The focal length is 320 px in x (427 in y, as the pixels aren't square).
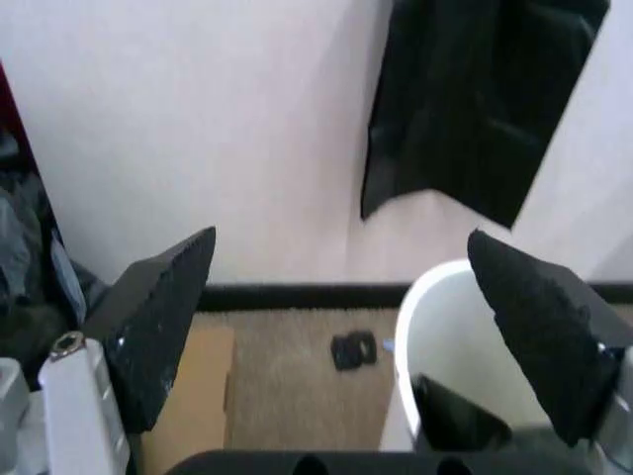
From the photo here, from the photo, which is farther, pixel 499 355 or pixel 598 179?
pixel 598 179

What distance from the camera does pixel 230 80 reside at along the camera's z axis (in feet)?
1.378

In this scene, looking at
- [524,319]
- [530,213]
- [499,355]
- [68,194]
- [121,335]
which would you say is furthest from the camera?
[530,213]

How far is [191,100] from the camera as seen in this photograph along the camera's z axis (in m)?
0.425

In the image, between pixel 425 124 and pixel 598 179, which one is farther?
pixel 598 179

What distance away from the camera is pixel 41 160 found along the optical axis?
1.431ft

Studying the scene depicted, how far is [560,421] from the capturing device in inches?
3.23

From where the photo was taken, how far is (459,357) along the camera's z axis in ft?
1.230

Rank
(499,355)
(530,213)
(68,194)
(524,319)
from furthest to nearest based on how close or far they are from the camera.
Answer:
(530,213) > (68,194) > (499,355) > (524,319)

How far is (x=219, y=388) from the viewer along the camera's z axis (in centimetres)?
47.0

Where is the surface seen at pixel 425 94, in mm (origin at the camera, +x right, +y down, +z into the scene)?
(141, -142, 412)

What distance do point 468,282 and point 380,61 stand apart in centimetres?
24.7

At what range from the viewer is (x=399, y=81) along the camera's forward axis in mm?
394

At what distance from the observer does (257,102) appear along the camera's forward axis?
0.435 meters

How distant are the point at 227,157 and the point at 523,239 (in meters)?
0.540

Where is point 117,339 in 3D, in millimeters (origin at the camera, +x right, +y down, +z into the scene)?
(-44, 16, 69)

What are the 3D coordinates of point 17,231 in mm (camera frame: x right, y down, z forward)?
(-323, -8, 339)

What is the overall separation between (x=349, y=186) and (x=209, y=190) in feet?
0.711

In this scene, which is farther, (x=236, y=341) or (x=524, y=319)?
(x=236, y=341)

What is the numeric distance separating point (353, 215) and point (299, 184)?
0.334 ft

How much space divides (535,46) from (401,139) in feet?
0.598

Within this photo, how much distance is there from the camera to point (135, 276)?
0.289 ft

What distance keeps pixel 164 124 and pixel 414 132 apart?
343mm
